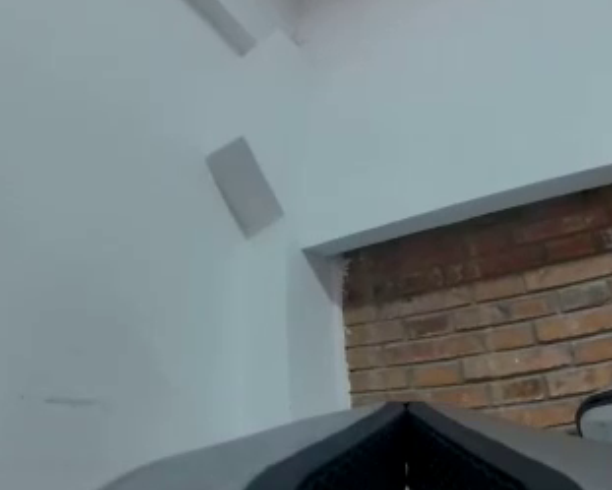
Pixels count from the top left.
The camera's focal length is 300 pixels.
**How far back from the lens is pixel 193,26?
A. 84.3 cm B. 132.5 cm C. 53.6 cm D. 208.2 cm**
A

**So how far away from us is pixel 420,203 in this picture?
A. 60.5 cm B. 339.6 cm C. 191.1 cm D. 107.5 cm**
A

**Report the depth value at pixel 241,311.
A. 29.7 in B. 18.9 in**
A

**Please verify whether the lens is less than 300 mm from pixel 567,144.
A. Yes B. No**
B

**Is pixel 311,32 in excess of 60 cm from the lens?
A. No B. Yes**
B

